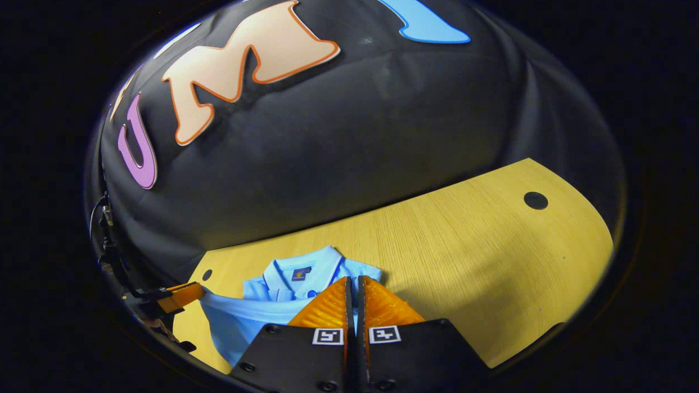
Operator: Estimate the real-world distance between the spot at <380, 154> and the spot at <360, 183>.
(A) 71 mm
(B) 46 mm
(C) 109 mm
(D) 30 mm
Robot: A
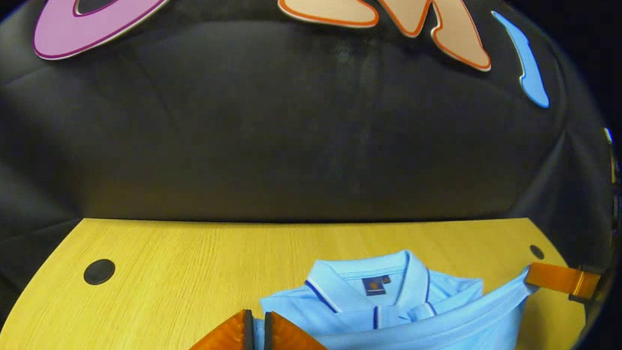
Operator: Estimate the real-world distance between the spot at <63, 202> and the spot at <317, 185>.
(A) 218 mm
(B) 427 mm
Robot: B
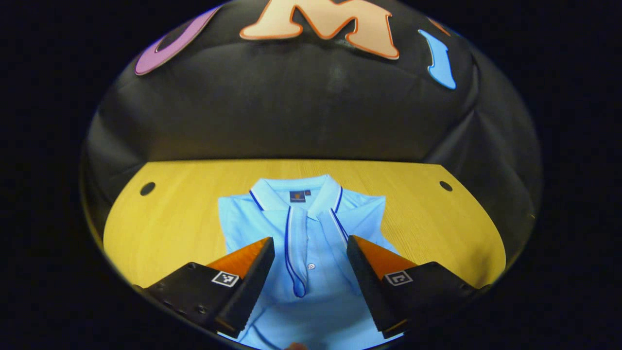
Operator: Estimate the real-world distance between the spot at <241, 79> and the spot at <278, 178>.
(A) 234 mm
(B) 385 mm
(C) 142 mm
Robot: A
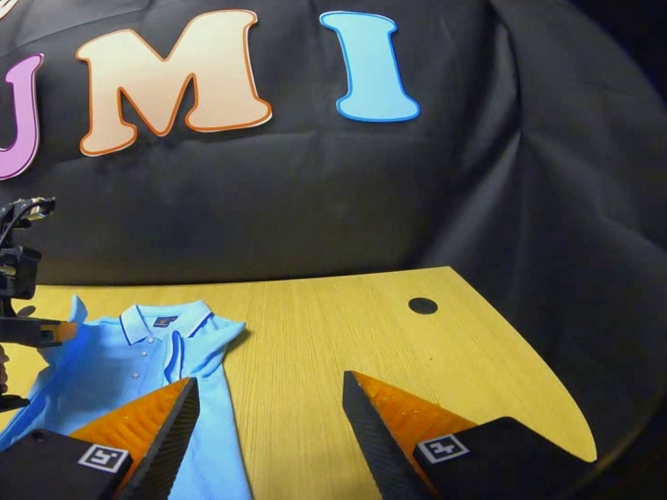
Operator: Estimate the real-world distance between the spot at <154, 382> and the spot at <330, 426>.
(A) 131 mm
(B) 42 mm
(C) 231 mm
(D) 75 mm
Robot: C
